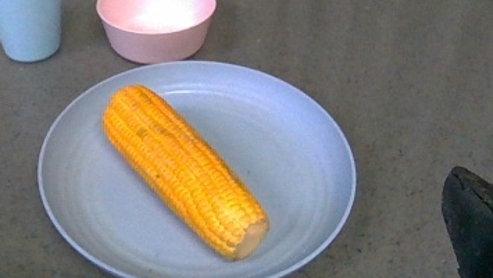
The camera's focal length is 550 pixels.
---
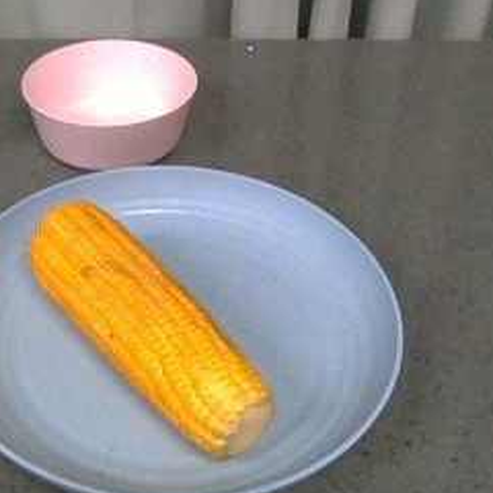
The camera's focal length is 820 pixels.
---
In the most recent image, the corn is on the left.
